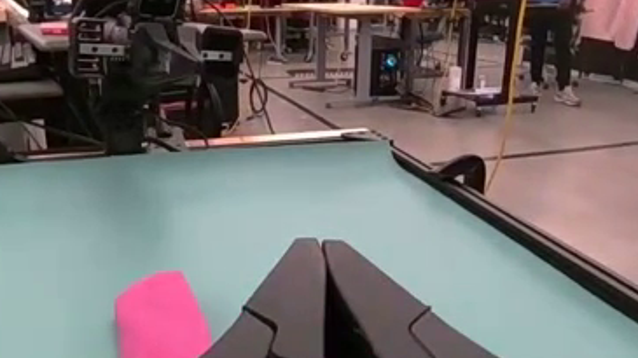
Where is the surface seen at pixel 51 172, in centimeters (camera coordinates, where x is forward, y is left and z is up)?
(65.8, 32.7, 0.8)

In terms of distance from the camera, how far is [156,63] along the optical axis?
21.79 inches

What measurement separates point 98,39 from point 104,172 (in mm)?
191

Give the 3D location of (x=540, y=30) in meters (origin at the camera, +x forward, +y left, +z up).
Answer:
(4.645, -1.727, 1.175)

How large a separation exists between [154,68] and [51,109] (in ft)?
1.559

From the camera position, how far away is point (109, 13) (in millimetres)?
600

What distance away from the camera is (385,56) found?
14.555ft

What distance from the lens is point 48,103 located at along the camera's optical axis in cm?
92.3

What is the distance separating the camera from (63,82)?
0.947 m

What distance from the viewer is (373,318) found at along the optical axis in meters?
0.074

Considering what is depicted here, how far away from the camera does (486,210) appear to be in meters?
0.570

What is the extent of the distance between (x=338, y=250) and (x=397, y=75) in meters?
4.511

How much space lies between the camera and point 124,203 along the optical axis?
58.3 cm

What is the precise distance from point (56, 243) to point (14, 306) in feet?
0.319

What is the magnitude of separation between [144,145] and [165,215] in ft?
0.663

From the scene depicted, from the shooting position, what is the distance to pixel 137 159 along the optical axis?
0.705 m

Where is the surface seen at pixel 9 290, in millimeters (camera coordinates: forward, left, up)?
(427, 247, -89)

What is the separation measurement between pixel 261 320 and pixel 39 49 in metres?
1.047
